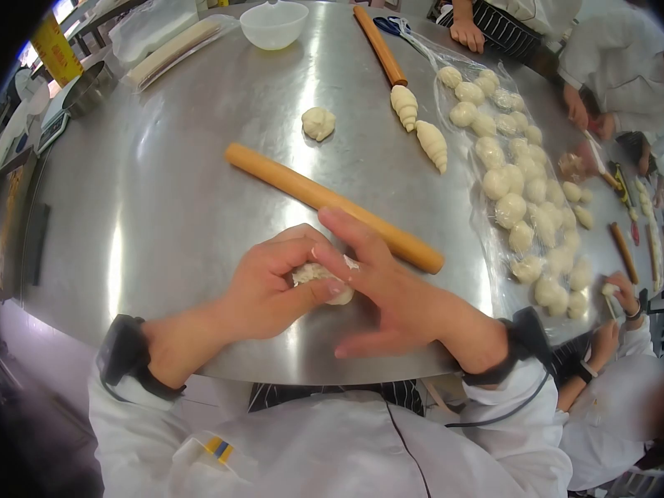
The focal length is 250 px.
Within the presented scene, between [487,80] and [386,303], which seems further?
[487,80]

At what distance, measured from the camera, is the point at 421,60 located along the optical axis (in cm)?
37.7

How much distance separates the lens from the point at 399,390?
423 mm

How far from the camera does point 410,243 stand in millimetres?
274

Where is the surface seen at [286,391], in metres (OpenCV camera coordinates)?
(-0.092, 0.270, 0.424)

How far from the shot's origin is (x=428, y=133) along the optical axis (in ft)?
1.046

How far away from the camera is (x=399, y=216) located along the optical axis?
12.11 inches

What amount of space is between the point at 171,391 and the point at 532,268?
498mm

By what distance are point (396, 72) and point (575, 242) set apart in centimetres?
44.9

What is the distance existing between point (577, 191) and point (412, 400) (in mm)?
578

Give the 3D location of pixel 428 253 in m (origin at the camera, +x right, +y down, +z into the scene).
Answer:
(0.109, 0.005, 0.274)

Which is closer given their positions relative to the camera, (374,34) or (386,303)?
(386,303)

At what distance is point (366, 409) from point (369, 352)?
0.456 ft

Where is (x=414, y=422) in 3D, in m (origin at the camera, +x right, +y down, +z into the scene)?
(0.099, 0.217, 0.251)

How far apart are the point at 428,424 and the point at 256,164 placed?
15.02 inches

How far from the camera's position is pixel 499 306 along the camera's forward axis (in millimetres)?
309

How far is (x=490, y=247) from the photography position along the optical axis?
31.1cm

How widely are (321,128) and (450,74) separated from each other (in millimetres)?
284

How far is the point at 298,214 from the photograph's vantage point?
11.65 inches

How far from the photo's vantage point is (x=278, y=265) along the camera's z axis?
192mm
